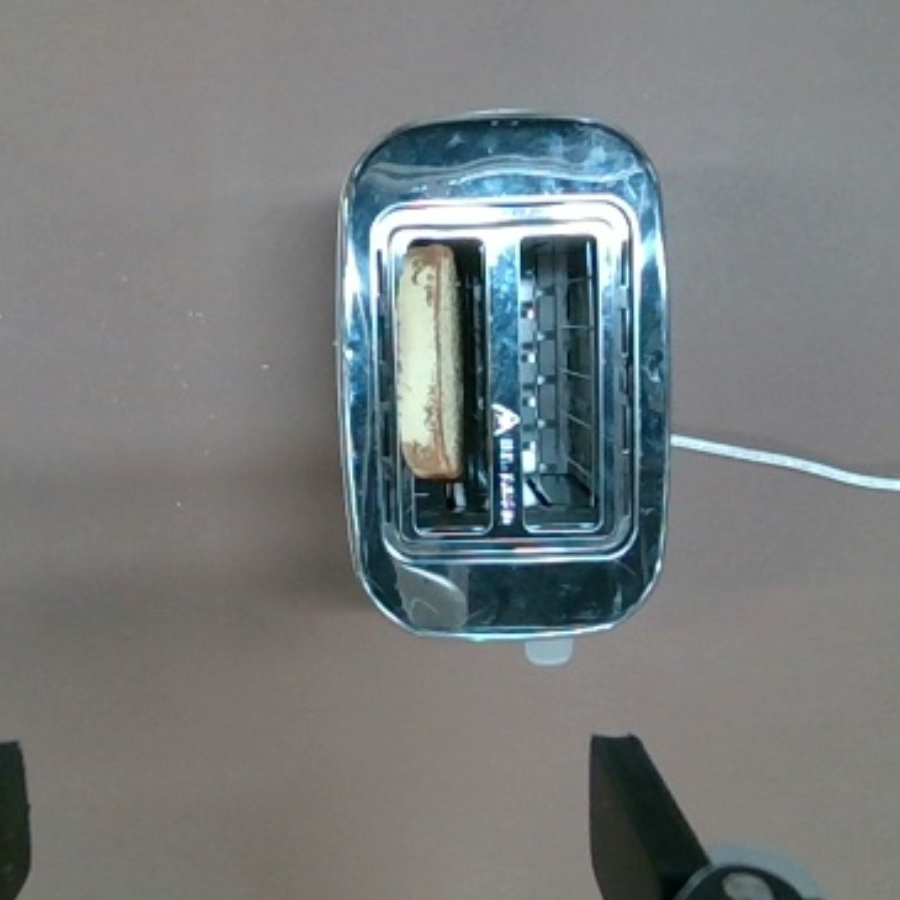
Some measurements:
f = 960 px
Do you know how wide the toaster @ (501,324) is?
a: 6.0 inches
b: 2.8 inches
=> a
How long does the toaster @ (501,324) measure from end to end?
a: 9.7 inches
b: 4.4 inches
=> a
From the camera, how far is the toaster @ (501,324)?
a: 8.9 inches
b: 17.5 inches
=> b
